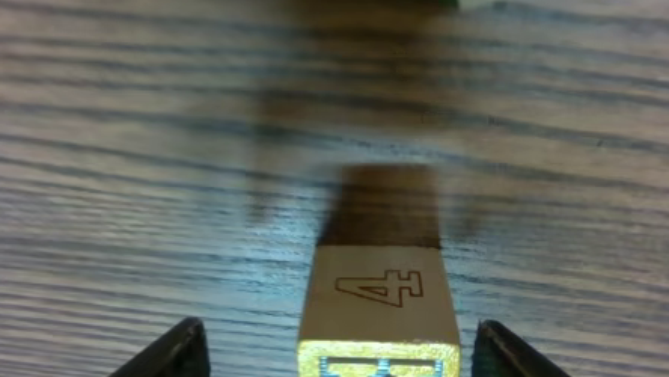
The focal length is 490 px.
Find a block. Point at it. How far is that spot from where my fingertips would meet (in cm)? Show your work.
Where the fingertips would meet: pixel (336, 346), depth ≈ 9.5 cm
Block: pixel (377, 334), depth ≈ 8.7 cm
Ahead = object depth - fingertip depth = 8.7 - 9.5 = -0.8 cm
Right of the fingertips ≈ 0.7 cm
Down from the fingertips ≈ -0.5 cm
Total distance = √(ahead² + right² + down²) = √((-0.8)² + 0.7² + (-0.5)²) = 1.2 cm
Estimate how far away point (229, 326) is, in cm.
12.7
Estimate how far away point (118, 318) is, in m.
0.129
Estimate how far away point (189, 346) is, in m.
0.083
